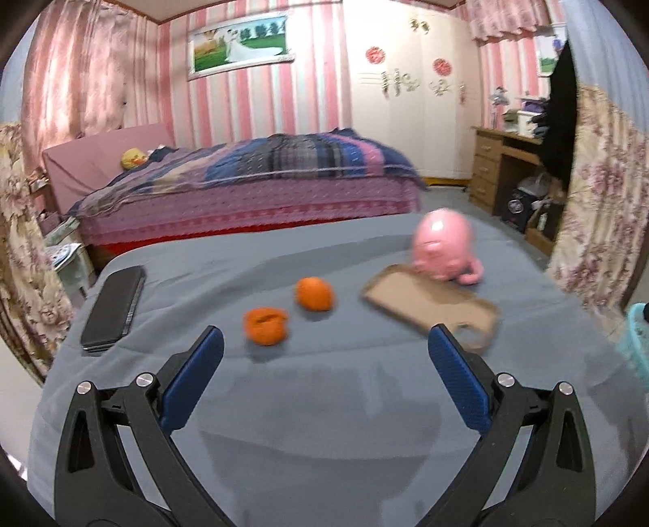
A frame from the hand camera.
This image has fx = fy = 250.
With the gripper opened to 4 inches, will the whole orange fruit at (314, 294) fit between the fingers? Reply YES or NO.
YES
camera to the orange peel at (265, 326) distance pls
21.5 centimeters
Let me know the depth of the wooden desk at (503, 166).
156.1 centimeters
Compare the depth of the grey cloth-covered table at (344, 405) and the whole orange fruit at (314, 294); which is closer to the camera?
the grey cloth-covered table
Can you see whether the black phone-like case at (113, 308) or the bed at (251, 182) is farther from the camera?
the bed
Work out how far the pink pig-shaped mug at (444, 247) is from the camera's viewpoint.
25.8 centimeters
